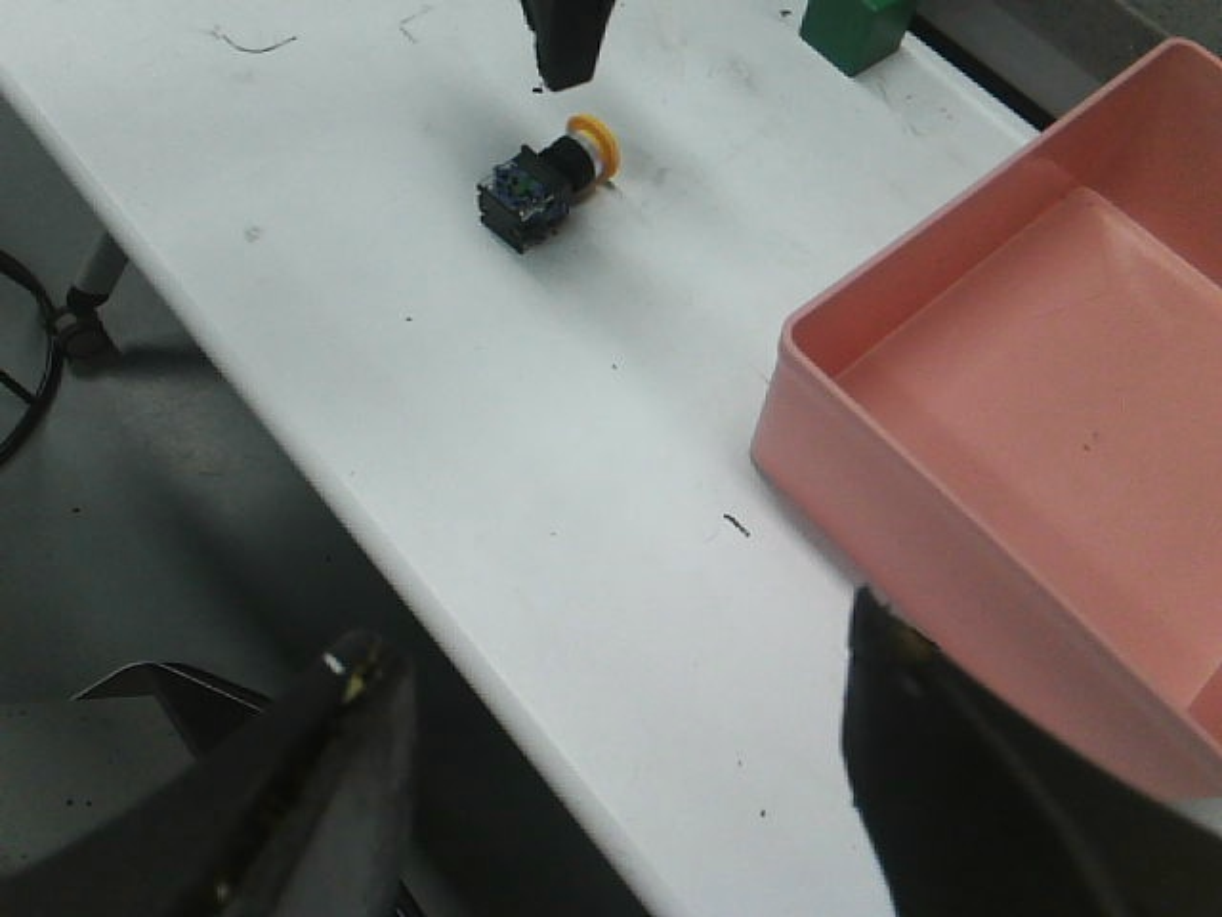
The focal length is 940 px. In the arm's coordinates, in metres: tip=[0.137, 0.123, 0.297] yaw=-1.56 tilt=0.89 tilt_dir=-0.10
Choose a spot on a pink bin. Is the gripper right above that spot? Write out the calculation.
Pink bin: pixel (990, 419)
Spot straight below the gripper: (531, 895)
Offset right in the image ≈ 0.225 m
Offset up in the image ≈ 0.215 m
Image right, in the arm's axes = (cos(yaw), sin(yaw)) = (cos(-1.56), sin(-1.56)) = (0.011, -1.000)
Image up, in the arm's axes = (-sin(yaw), cos(yaw)) = (1.000, 0.011)
Move = offset right × image right + offset up × image up = 0.225 × (0.011, -1.000) + 0.215 × (1.000, 0.011) = (0.217, -0.223) m
Goal = tip + move = (0.137, 0.123) + (0.217, -0.223) = (0.354, -0.100) m
Distance to move = √(0.217² + (-0.223)²) = 0.311 m
Lined up (within 0.02 m)? 0.311 ≥ 0.02, so no
